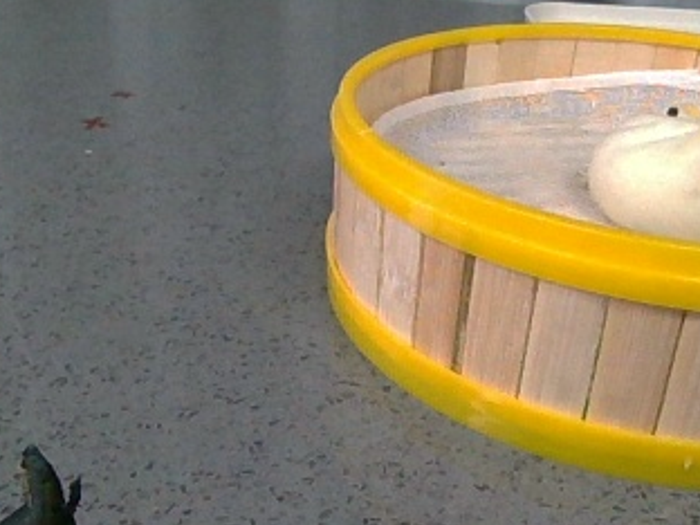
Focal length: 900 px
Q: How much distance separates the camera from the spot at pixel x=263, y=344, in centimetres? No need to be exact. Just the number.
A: 28
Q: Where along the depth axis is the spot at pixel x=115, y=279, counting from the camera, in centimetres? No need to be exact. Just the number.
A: 31
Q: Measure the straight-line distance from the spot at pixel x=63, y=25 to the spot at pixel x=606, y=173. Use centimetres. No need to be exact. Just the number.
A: 46
